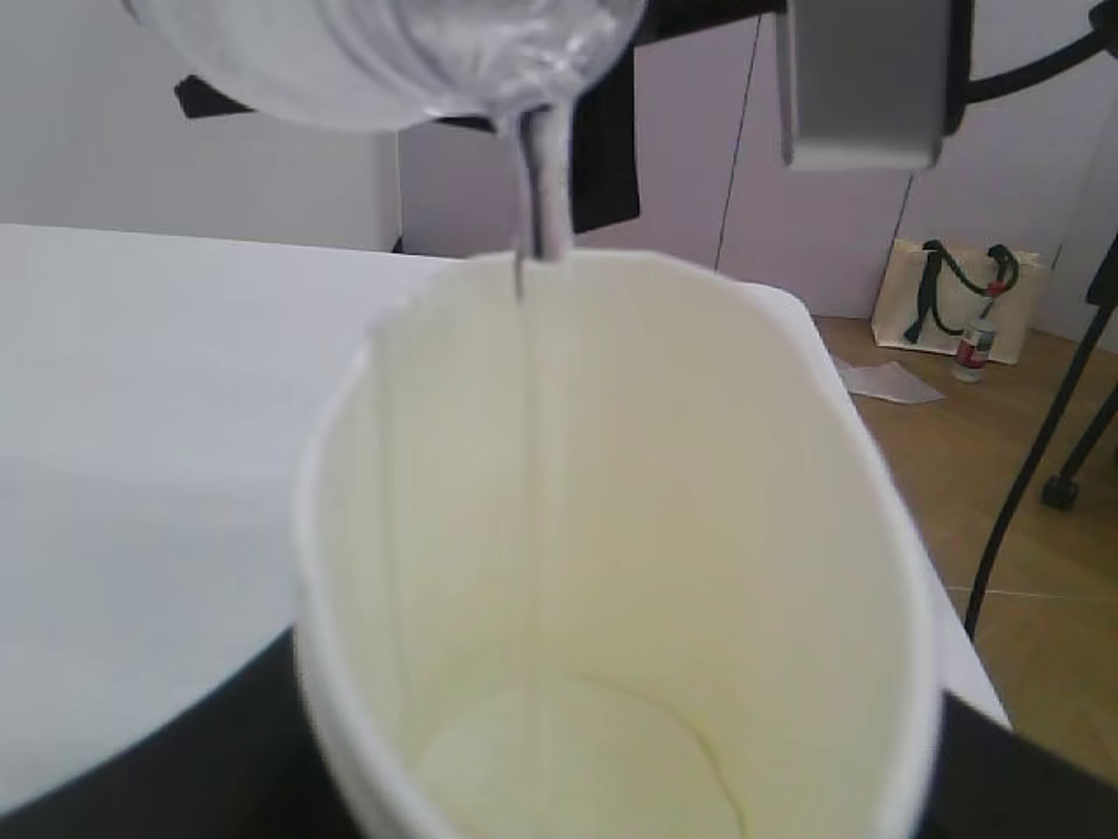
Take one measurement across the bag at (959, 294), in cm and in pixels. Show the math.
Actual span ~ 24.4 cm
Edges: (951, 353), (966, 250)
Apparent span = sqrt((966 - 951)**2 + (353 - 250)**2) = 104 px
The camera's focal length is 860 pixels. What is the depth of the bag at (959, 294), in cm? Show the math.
Distance from the camera = focal length * actual span / apparent span = 860 * 24.4 / 104 = 201.8 cm
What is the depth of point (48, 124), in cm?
72.7
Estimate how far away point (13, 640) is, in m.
0.24
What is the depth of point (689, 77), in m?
1.79
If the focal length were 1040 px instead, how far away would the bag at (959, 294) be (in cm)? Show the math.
Distance from the camera = focal length * actual span / apparent span = 1040 * 24.4 / 104 = 244.0 cm
